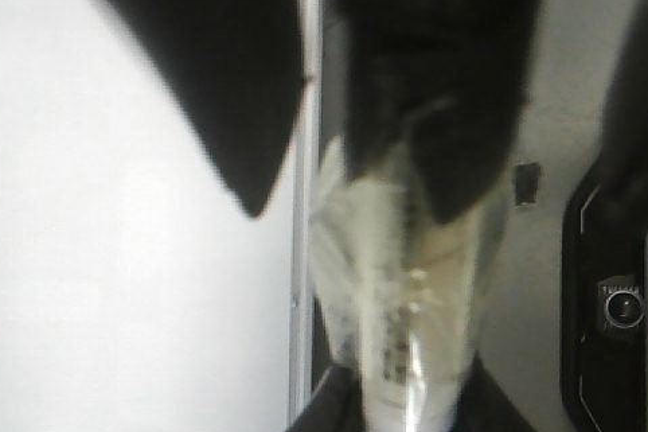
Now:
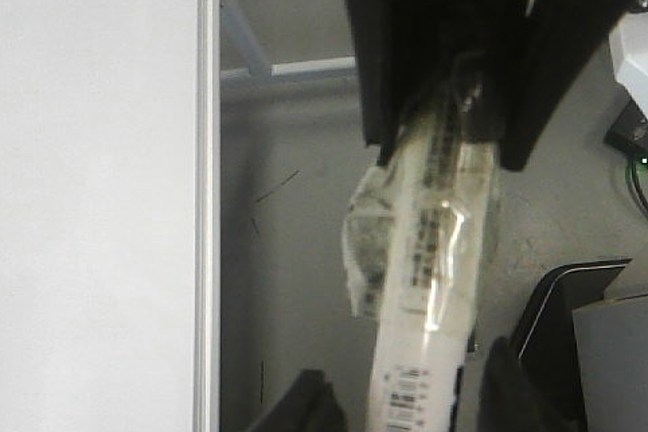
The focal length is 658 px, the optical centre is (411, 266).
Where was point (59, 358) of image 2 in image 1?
[179, 135]
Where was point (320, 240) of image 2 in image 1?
hidden
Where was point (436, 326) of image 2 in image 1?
moved
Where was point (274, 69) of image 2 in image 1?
out of view
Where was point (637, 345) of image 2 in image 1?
out of view
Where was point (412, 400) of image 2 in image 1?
moved
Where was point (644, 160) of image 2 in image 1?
out of view
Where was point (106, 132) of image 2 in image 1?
out of view
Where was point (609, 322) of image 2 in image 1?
out of view
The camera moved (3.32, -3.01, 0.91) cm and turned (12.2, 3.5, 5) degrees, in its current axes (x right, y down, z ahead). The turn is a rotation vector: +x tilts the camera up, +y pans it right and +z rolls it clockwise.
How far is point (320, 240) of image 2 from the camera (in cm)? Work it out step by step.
Match in image 1: hidden, so can't triangulate
Estimated depth: about 115.6 cm
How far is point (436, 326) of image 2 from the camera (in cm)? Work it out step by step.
Match in image 1: it moved, so can't triangulate
Estimated depth: about 10.8 cm
